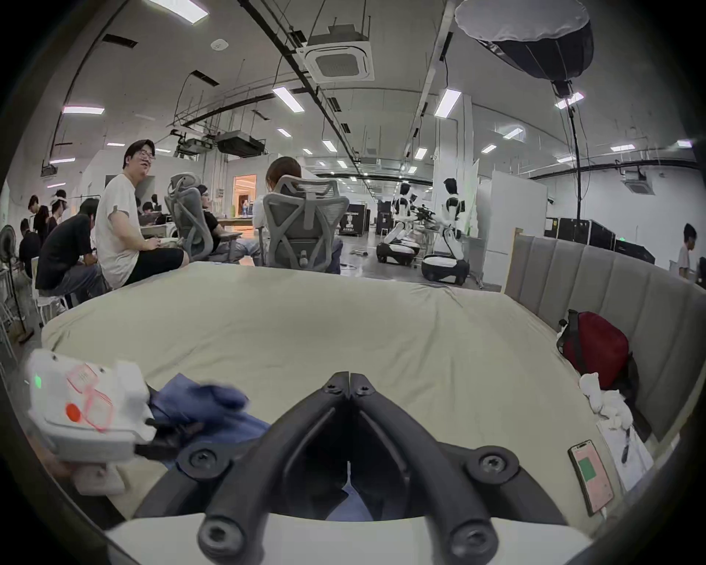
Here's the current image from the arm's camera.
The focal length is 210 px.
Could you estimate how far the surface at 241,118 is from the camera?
around 5068 millimetres
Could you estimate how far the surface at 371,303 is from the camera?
around 763 millimetres
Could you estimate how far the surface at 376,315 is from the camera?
around 674 millimetres
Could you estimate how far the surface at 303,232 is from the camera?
around 1252 millimetres
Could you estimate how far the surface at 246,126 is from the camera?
around 5365 millimetres
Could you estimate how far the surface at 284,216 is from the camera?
around 1135 millimetres
